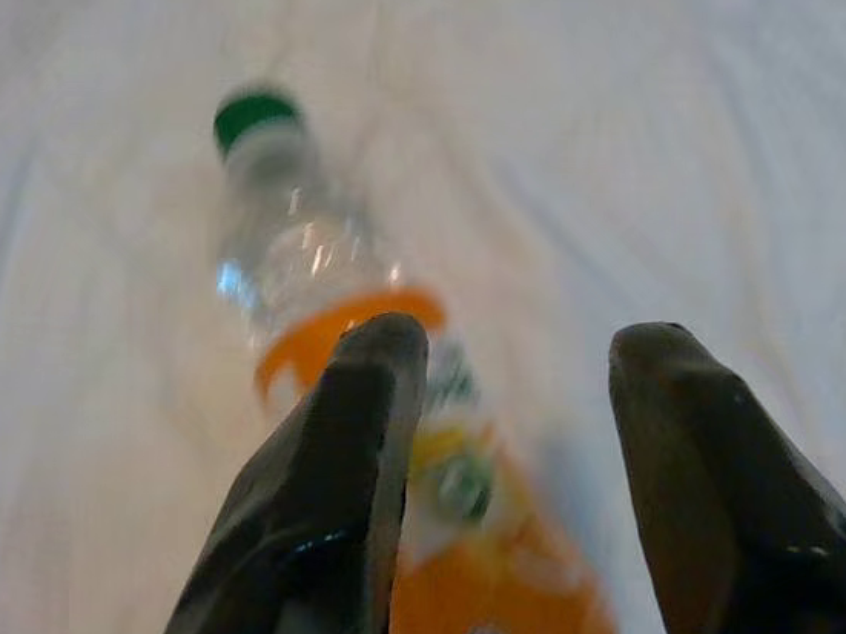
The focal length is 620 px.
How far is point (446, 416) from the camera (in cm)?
15.0
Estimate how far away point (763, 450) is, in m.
0.066
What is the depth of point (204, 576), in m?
0.062
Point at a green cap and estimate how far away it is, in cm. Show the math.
Position in the image: (255, 115)
Edges: (213, 134), (288, 99)
Apparent span = sqrt((288 - 213)^2 + (134 - 99)^2) = 83 px
Real span ≈ 2.8 cm
Distance from the camera = focal length * real span / apparent span = 620 * 2.8 / 83 = 20.9 cm
